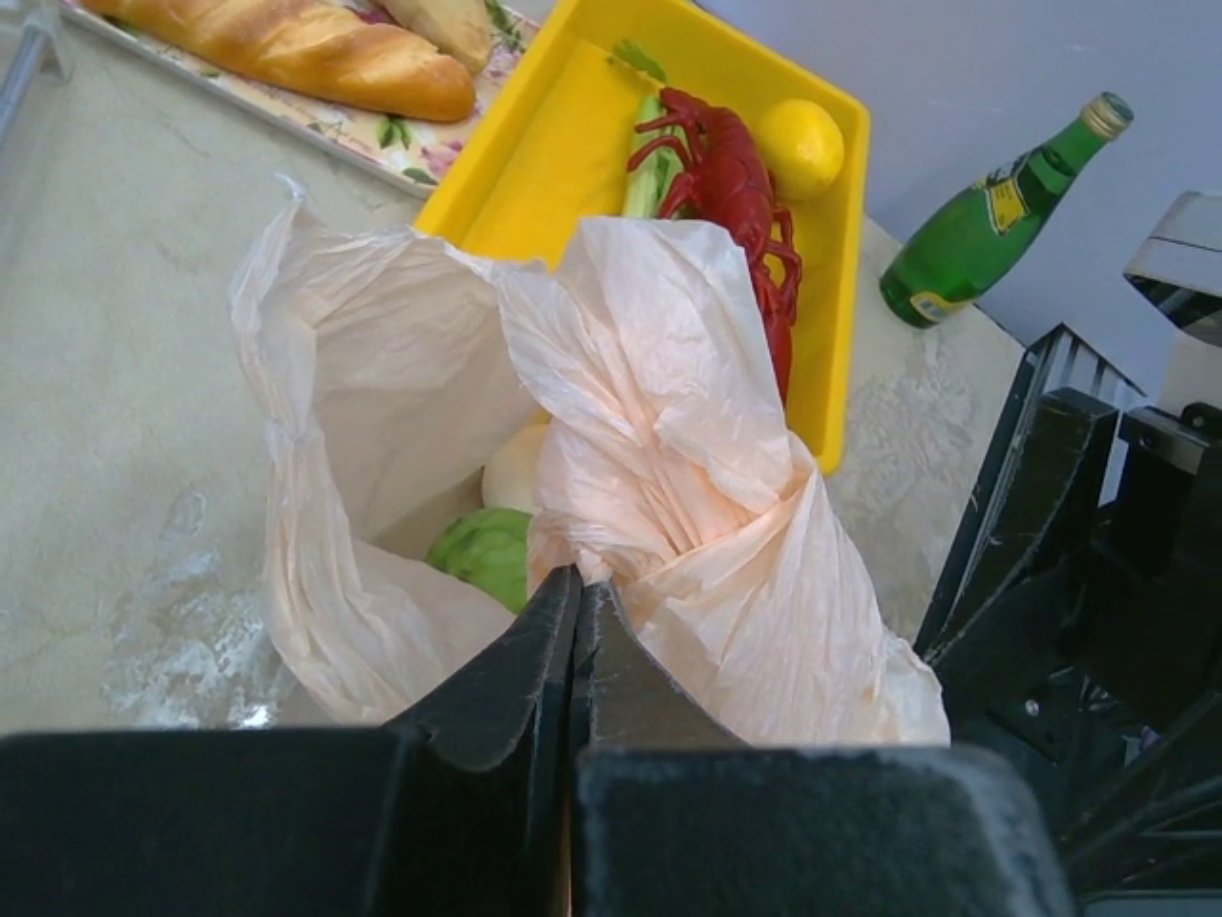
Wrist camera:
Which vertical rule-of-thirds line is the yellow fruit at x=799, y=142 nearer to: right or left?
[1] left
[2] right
2
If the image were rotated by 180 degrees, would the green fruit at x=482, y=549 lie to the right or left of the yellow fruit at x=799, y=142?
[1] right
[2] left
1
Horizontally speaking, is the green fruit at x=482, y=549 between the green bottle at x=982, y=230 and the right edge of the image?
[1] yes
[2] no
2
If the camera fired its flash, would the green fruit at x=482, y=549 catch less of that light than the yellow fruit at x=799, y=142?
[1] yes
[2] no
2
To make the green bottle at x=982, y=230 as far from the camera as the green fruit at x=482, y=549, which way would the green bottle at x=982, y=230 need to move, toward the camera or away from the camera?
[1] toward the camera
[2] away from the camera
1
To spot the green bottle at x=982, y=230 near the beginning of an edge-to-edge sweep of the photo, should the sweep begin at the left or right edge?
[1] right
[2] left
1
